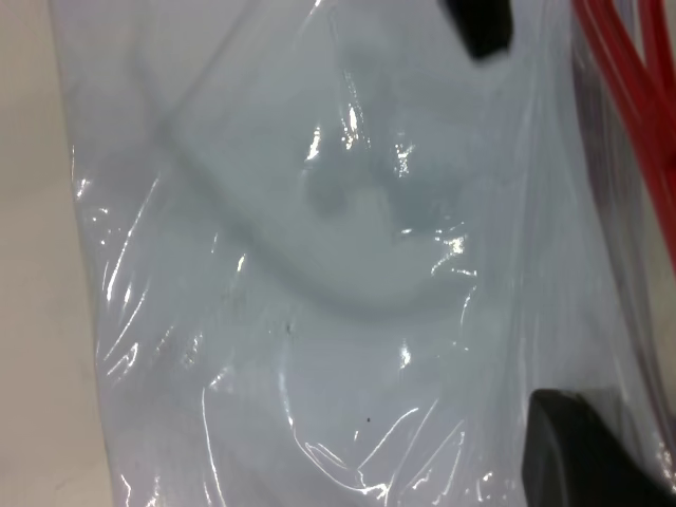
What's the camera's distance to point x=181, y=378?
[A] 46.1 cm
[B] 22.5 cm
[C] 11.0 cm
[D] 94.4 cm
B
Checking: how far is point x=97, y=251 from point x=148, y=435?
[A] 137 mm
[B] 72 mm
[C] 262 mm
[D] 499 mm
B
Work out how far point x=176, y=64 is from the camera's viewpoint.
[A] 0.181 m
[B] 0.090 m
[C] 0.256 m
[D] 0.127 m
C
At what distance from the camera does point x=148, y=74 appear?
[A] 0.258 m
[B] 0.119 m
A
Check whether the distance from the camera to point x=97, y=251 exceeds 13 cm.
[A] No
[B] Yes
B
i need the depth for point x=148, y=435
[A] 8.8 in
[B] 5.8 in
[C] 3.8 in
A
